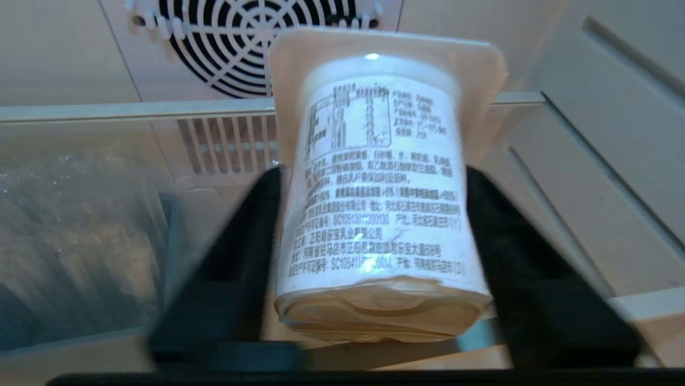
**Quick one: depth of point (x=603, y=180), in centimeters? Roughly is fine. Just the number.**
15

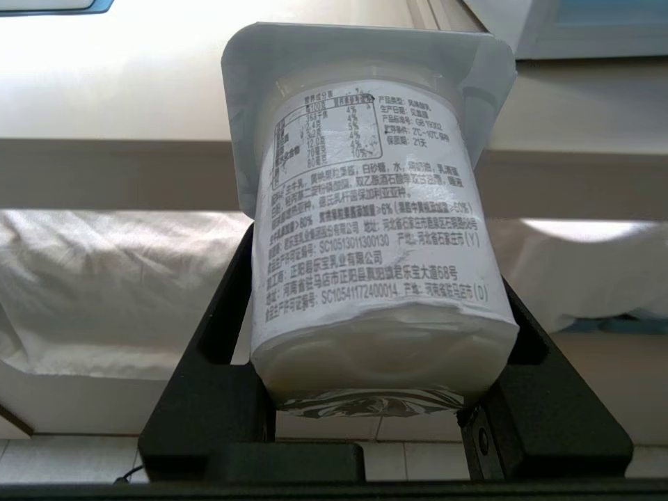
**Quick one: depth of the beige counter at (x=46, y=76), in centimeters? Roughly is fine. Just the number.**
49

